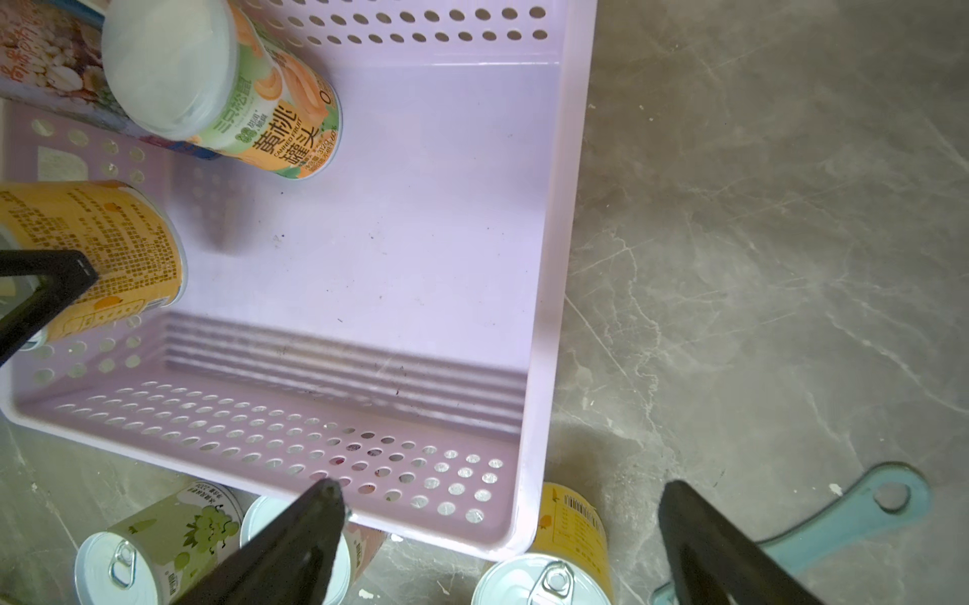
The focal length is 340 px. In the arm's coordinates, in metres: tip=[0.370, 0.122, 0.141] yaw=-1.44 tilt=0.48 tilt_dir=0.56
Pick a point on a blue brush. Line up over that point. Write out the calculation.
Blue brush: at (865, 503)
Where the gripper would land: (521, 424)
Error right in the picture ≈ 0.185 m
Error up in the picture ≈ -0.056 m
Picture right, in the arm's axes = (cos(yaw), sin(yaw)) = (cos(-1.44), sin(-1.44)) = (0.130, -0.991)
Picture up, in the arm's axes = (-sin(yaw), cos(yaw)) = (0.991, 0.130)
Move = error right × picture right + error up × picture up = 0.185 × (0.130, -0.991) + (-0.056) × (0.991, 0.130) = (-0.031, -0.191) m
Target = tip + move = (0.370, 0.122) + (-0.031, -0.191) = (0.339, -0.069) m
Distance to move = √((-0.031)² + (-0.191)²) = 0.193 m
Lined up to begin with (within 0.02 m)? 0.193 ≥ 0.02, so no
